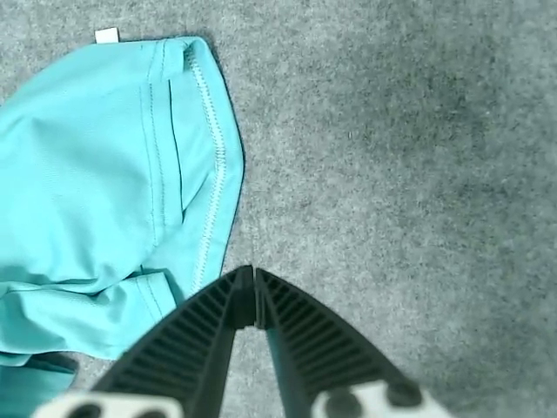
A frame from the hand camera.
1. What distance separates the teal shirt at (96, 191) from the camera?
20.3cm
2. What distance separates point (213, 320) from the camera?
10.6cm
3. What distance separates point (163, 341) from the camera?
9.7cm
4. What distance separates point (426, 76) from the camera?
19.9cm
